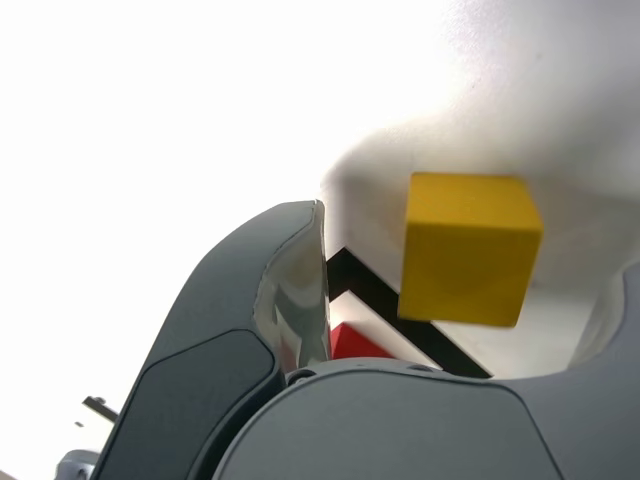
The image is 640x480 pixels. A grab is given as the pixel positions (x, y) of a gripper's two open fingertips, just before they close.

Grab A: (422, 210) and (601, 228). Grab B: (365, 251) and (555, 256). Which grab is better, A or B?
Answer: B

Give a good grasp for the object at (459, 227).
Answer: [[378, 225], [546, 237]]

